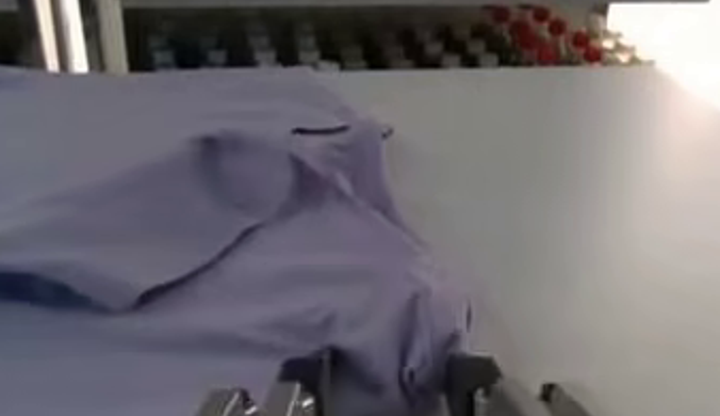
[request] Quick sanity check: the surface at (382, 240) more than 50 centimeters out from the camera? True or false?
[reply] False
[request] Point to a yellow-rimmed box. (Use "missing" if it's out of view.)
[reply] missing
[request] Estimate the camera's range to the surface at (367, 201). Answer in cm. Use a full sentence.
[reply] The distance between the lens and the surface at (367, 201) is 30.3 centimeters.
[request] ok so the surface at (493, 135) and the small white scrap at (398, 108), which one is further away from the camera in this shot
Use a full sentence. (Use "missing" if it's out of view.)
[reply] missing
